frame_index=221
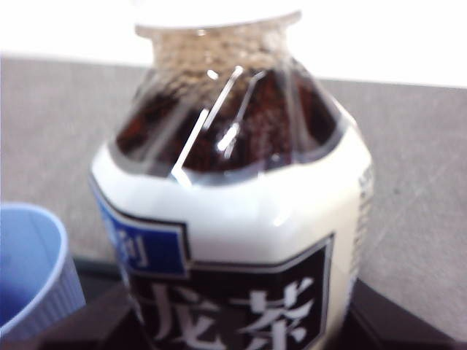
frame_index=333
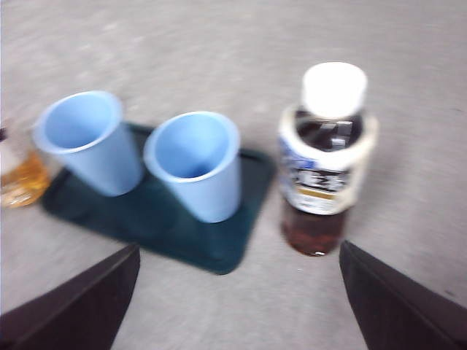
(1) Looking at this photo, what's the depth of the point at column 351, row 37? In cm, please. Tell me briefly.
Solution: Around 54.0 centimeters.
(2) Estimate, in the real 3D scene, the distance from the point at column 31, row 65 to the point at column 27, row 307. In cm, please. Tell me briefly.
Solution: 65.2 centimeters
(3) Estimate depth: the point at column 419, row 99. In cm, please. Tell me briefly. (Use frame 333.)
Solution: Around 45.0 centimeters.
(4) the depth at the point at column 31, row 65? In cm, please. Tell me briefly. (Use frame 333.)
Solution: 59.6 centimeters.
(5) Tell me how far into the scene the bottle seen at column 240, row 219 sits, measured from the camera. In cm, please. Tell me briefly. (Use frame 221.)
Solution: Somewhere near 5.1 centimeters.
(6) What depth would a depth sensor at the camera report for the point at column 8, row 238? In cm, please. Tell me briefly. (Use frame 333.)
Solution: Depth: 40.0 centimeters.
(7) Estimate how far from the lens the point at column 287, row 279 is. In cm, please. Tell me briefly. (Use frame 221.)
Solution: I'd estimate 5.6 centimeters.
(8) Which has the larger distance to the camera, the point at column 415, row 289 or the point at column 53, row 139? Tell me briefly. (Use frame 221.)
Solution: The point at column 53, row 139, it's more distant.
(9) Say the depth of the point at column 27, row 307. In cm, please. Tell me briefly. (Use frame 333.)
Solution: About 7.9 centimeters from the camera.
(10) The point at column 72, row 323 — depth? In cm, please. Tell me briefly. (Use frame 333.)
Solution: 8.2 centimeters, roughly.
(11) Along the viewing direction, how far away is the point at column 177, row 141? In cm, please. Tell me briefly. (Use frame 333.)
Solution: About 34.3 centimeters.
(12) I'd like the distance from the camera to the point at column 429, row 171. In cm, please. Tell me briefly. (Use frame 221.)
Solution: The depth is 38.9 centimeters.
